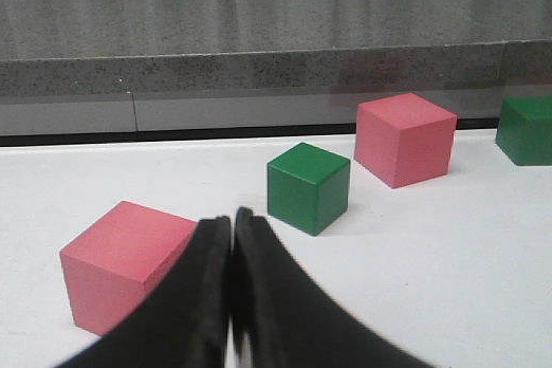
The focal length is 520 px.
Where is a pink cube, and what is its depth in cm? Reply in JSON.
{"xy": [405, 132], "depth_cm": 44.2}
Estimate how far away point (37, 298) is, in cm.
35.9
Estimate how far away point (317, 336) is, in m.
0.07
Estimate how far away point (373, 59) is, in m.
0.52
